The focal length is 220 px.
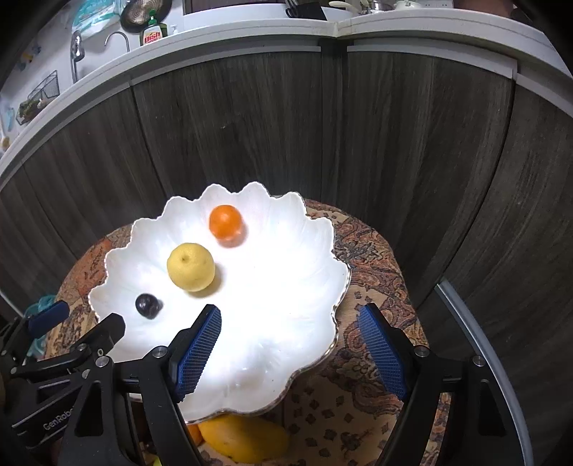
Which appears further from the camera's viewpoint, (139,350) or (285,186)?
(285,186)

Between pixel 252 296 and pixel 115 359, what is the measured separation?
0.170 m

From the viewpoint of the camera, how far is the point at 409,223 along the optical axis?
345 millimetres

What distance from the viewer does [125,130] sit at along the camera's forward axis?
315mm

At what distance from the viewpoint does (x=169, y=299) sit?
0.788 ft

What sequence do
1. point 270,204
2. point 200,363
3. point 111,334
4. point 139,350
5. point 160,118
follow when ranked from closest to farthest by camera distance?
point 200,363 → point 111,334 → point 139,350 → point 270,204 → point 160,118

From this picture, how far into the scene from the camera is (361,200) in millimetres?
486

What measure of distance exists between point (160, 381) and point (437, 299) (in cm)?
40.2

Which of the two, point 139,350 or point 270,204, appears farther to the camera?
point 270,204

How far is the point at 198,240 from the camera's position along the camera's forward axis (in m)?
0.293

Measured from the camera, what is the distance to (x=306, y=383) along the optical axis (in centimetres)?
17.6

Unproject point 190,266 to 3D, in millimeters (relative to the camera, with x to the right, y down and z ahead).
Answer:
(-102, 19, 209)

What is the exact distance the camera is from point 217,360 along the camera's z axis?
0.626 ft

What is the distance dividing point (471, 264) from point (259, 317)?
0.960ft

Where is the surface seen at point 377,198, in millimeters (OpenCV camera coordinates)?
(179, -101, 422)

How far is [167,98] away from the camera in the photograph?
311 mm

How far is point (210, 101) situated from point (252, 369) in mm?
456

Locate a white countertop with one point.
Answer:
(250, 28)
